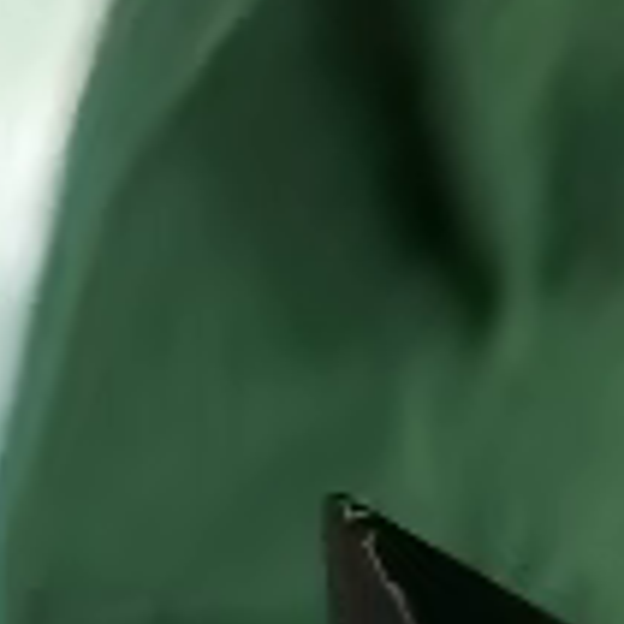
| distance from the spot at (145, 74) to the spot at (26, 329) (meters) | 0.05 |
| the spot at (466, 2) distance from viewpoint (meters) | 0.29 |
| depth gap the spot at (591, 32) vs the spot at (145, 74) (meters) | 0.06 |
| the spot at (240, 163) distance from viewpoint (meters) | 0.27 |
| the spot at (484, 2) distance to camera (meters) | 0.29 |
